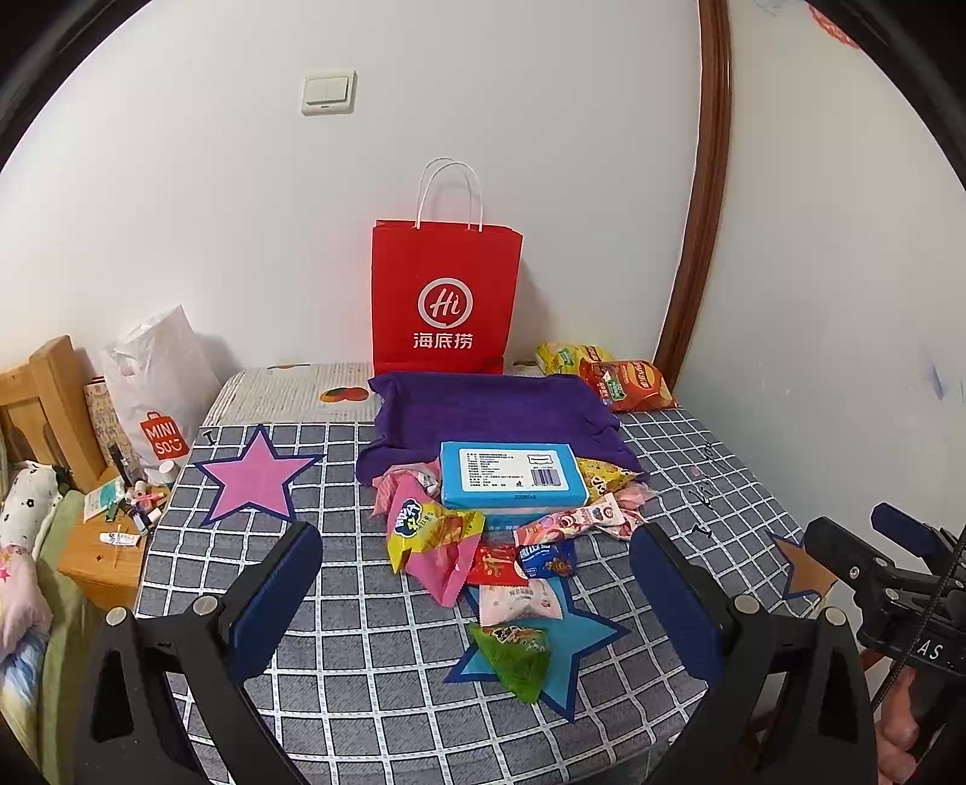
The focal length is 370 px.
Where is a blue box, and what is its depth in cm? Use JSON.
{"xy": [514, 483], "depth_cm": 38.6}
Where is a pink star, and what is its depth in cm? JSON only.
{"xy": [256, 478], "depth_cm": 41.3}
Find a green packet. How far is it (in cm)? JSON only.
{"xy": [518, 653], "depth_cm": 23.8}
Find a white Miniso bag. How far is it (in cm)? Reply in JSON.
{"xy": [162, 383], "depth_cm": 45.5}
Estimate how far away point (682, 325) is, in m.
0.80
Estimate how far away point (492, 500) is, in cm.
37.4
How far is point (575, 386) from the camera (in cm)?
63.4
